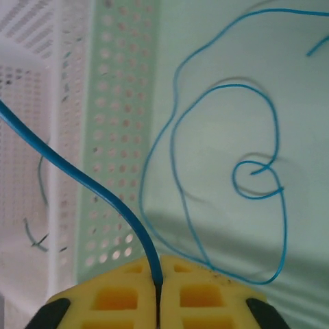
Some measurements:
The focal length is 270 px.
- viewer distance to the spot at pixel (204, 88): 24.7 cm
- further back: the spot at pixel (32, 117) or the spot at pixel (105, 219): the spot at pixel (32, 117)
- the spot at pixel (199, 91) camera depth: 25.1 cm
